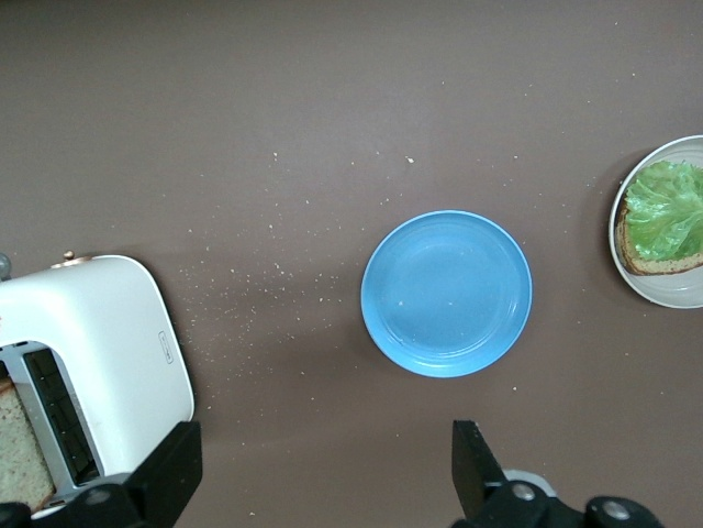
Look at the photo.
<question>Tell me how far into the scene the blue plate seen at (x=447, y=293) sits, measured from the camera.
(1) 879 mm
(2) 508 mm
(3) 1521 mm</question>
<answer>(2)</answer>
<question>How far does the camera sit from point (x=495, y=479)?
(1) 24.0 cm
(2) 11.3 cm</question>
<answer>(2)</answer>
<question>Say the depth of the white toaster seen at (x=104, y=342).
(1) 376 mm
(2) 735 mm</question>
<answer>(1)</answer>
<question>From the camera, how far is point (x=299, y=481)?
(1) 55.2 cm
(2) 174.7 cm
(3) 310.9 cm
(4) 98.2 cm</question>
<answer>(1)</answer>
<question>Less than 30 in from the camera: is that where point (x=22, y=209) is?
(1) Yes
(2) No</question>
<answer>(1)</answer>
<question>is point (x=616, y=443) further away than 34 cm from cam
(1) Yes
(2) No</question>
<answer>(1)</answer>
